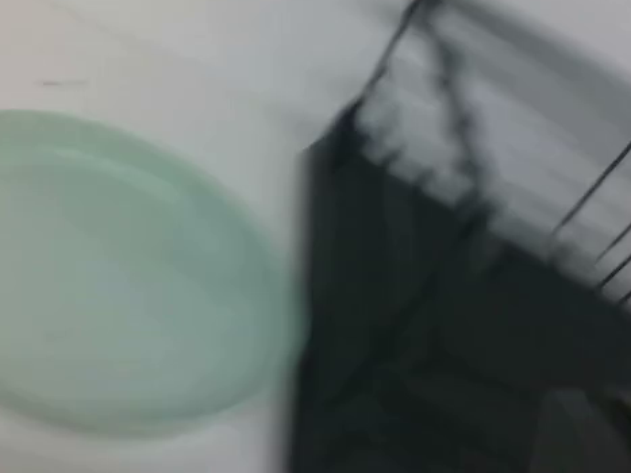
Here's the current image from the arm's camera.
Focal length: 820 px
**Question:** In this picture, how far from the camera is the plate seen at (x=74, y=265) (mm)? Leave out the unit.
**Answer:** 372

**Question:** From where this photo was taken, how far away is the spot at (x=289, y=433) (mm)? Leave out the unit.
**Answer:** 362

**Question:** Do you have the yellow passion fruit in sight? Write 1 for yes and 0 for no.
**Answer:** 0

